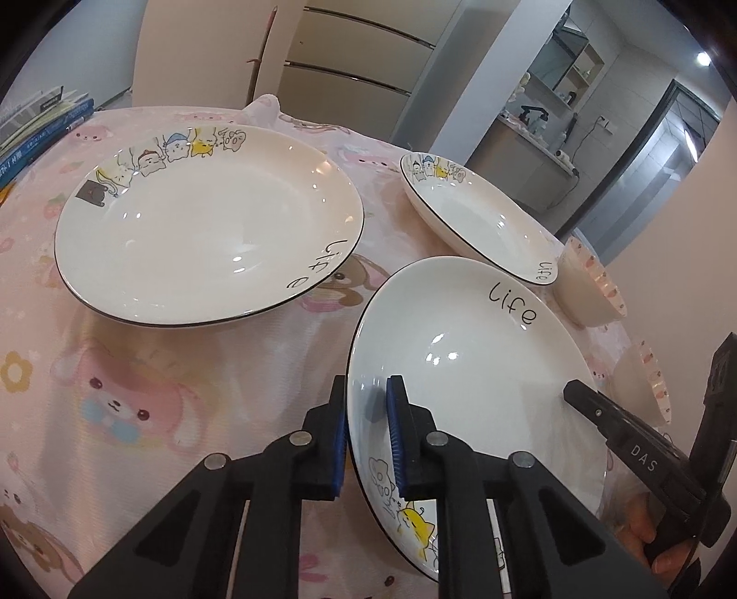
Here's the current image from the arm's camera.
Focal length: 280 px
Can you tell how much farther the camera is from point (x=588, y=334) than from point (x=519, y=432)? Give it in centimeters.
Answer:
12.6 cm
If I'm looking through this camera, how far away is point (x=301, y=393)? Give it in centimeters.
Answer:
12.3 cm
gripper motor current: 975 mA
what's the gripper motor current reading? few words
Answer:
975 mA
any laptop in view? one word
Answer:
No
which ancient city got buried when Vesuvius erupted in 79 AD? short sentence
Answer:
Pompeii was buried by the eruption of Vesuvius in 79 AD.
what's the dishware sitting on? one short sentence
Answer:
It's sitting on a pink tablecloth with cartoon animals printed on it.
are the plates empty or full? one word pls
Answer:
Empty
Camera-to-point (x=540, y=257) range? Give it in centimeters.
Answer:
28.0 cm
Guess how far the pink cartoon tablecloth at (x=137, y=368) is from the lens. Give it in centimeters.
Answer:
9.7 cm
